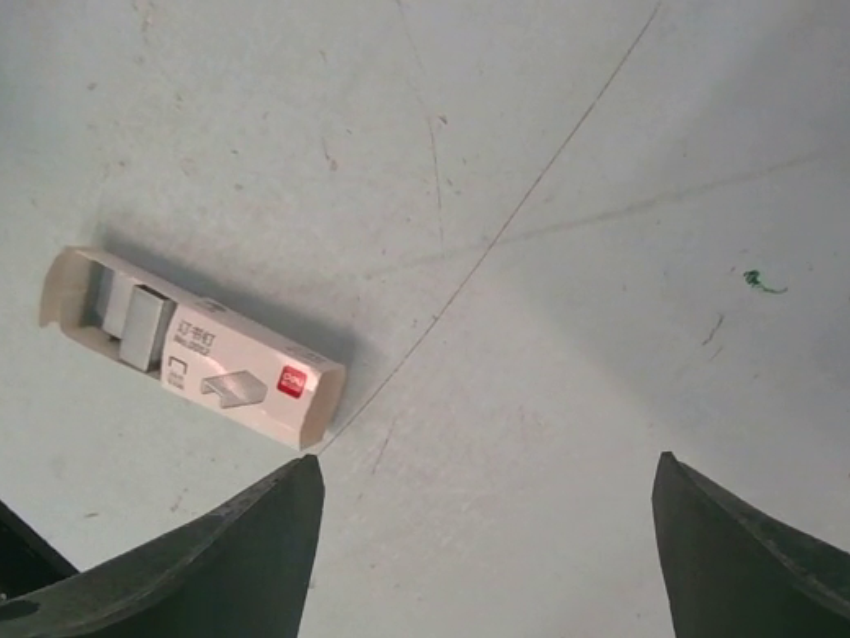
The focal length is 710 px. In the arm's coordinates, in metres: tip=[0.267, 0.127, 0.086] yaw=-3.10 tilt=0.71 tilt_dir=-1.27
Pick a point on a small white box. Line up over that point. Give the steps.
Small white box: at (234, 367)
Where the gripper would land: (539, 396)
Error right in the image ~ -0.093 m
Error up in the image ~ 0.009 m
Image right, in the arm's axes = (cos(yaw), sin(yaw)) = (cos(-3.10), sin(-3.10)) = (-0.999, -0.042)
Image up, in the arm's axes = (-sin(yaw), cos(yaw)) = (0.042, -0.999)
Move = error right * image right + error up * image up = -0.093 * (-0.999, -0.042) + 0.009 * (0.042, -0.999) = (0.093, -0.005) m
Target = tip + move = (0.267, 0.127) + (0.093, -0.005) = (0.360, 0.122) m
Distance to move = sqrt(0.093**2 + (-0.005)**2) = 0.093 m
Lined up before moving (within 0.02 m)? 0.093 >= 0.02, so no
